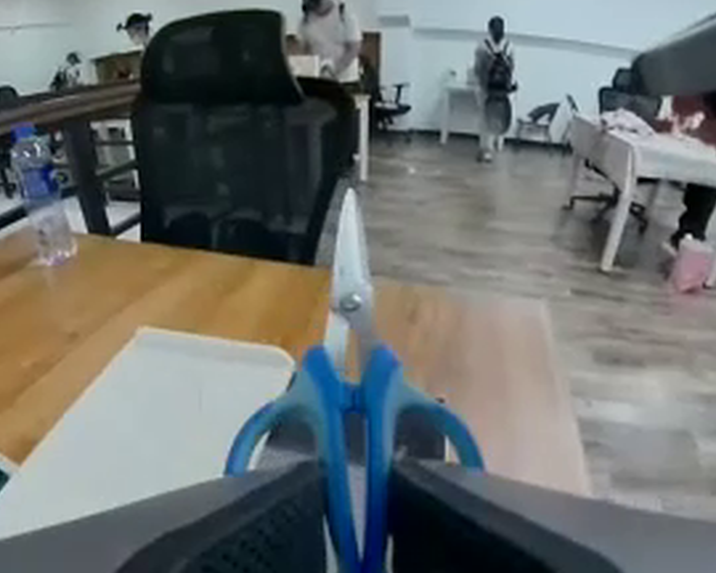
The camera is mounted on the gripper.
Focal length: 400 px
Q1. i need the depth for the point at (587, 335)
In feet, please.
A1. 5.3

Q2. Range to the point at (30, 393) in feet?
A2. 1.1

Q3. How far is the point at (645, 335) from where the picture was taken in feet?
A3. 5.2

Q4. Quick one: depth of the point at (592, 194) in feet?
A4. 10.2

